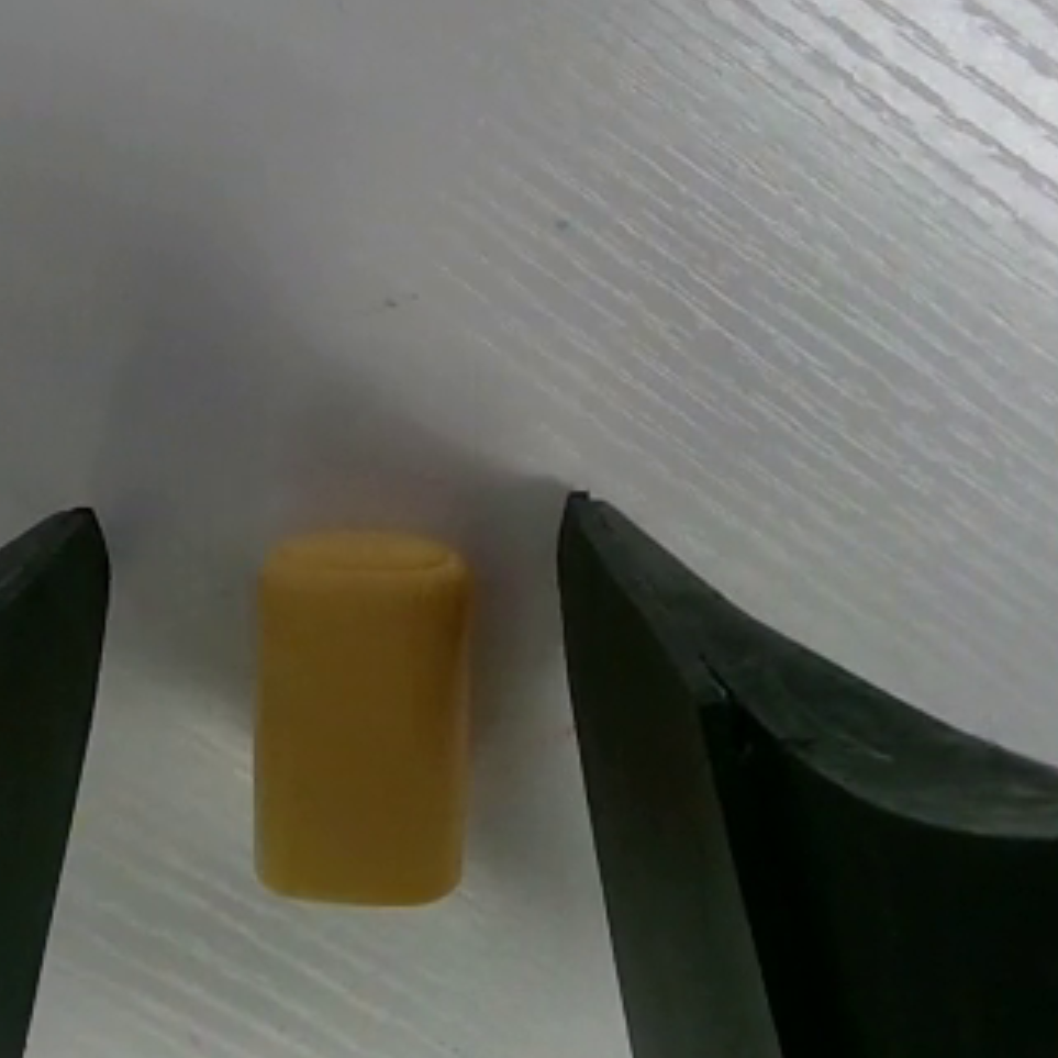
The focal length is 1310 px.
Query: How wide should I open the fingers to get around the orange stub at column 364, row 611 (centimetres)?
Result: 2.3cm
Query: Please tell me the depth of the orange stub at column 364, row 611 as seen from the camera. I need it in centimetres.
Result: 13.8cm
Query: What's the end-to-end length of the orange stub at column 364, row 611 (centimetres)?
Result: 4.0cm
